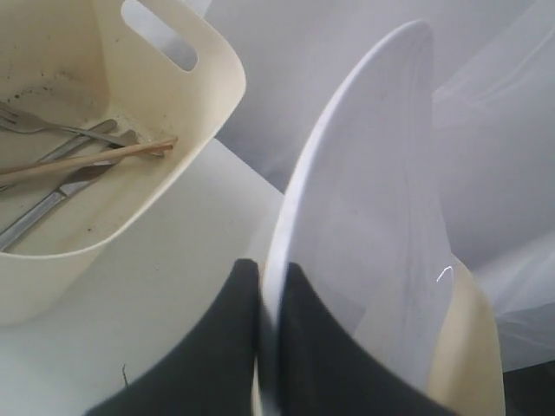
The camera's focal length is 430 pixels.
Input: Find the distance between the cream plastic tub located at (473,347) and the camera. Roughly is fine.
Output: 36 cm
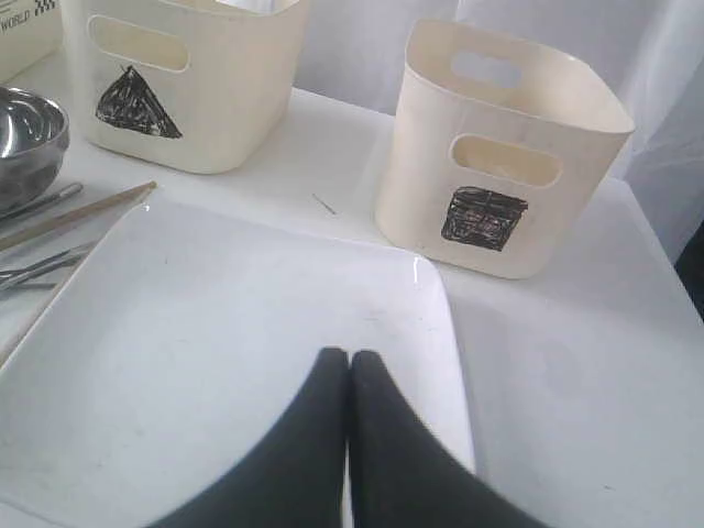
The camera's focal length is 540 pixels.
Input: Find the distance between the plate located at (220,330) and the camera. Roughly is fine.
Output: 28 cm
